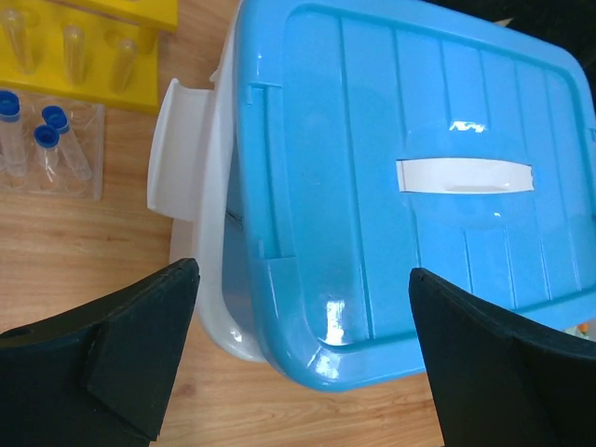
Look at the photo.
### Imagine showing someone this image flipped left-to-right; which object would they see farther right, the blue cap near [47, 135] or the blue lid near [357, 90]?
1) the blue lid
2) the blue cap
2)

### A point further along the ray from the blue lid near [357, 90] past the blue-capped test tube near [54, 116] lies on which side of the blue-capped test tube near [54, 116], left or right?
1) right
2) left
2)

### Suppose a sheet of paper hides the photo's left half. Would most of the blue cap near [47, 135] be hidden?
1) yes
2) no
1)

